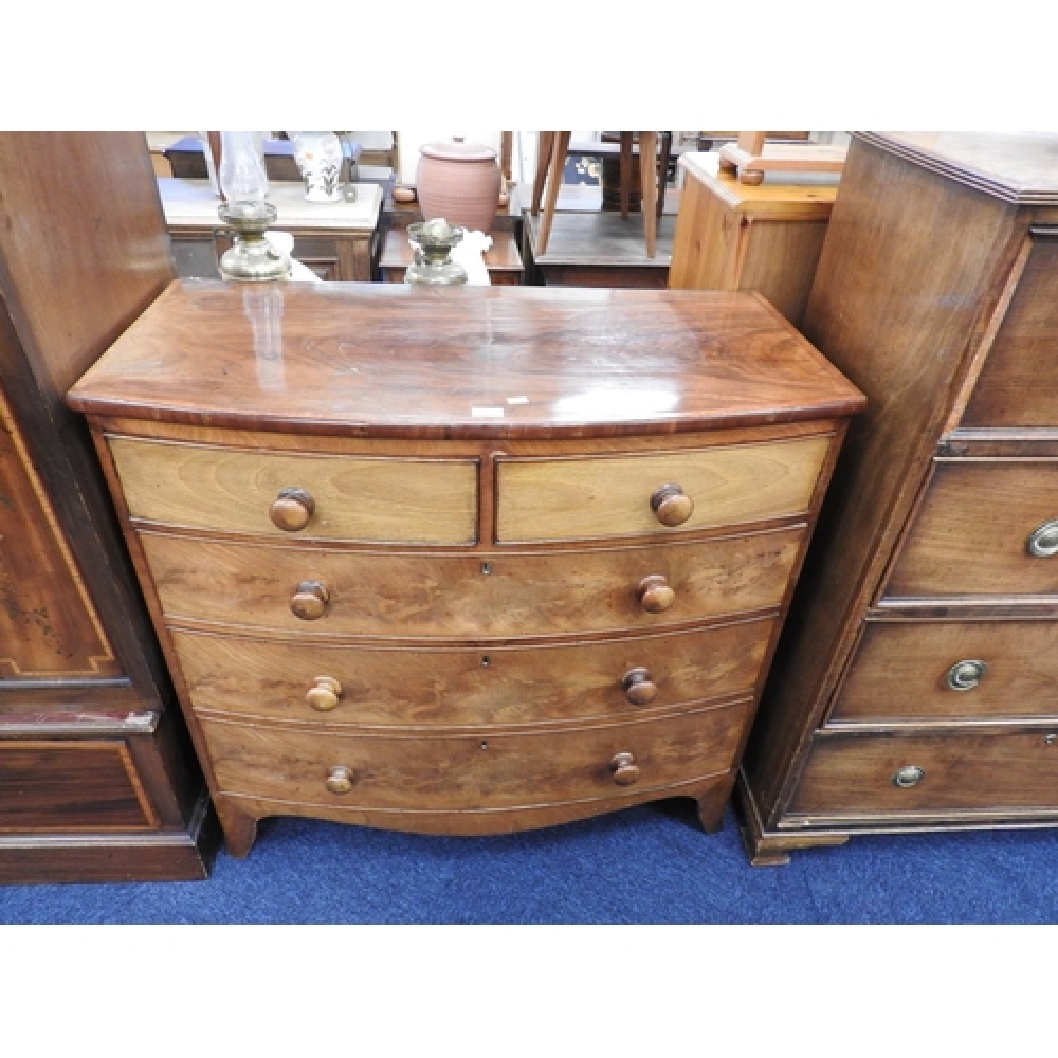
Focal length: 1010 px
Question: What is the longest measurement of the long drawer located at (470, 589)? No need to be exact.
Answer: 3 ft

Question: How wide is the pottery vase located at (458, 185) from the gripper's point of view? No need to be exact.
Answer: 1 ft

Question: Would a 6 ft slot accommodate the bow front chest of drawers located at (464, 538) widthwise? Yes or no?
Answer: yes

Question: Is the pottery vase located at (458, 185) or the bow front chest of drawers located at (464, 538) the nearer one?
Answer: the bow front chest of drawers

